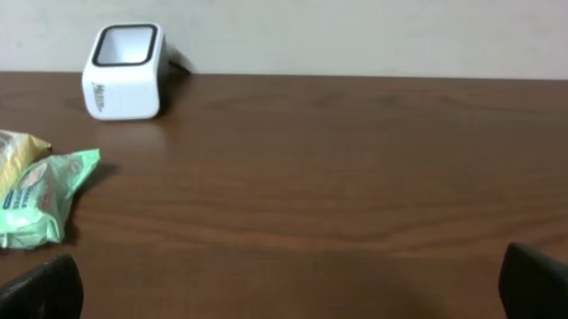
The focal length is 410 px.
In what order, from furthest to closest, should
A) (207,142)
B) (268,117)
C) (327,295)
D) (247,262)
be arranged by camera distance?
(268,117), (207,142), (247,262), (327,295)

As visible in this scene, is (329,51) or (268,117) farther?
(329,51)

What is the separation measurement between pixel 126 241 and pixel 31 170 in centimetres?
11.0

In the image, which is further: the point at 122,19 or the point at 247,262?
the point at 122,19

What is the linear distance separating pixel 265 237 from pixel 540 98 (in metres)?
0.419

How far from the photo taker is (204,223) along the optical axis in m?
0.348

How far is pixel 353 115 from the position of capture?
1.623 ft

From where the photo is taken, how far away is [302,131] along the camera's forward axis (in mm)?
469

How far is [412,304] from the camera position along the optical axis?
279 millimetres

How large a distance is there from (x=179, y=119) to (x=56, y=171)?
0.542 feet

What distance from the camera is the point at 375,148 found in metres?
0.436

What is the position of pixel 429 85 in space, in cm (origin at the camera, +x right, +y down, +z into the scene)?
(20.0, -10.3, 56.3)

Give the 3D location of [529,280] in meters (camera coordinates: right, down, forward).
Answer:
(0.050, 0.025, 0.085)

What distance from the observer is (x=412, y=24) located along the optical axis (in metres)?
0.549

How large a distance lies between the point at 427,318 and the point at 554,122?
1.096 feet

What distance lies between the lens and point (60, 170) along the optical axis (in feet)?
1.189

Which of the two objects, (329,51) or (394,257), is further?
(329,51)

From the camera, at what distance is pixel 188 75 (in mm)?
609

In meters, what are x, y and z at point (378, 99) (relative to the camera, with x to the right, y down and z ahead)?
(0.122, -0.078, 0.529)

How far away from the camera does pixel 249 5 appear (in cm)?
55.2

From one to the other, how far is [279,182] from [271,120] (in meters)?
0.122

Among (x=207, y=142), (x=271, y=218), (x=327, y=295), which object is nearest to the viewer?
(x=327, y=295)

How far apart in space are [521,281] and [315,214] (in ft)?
0.879
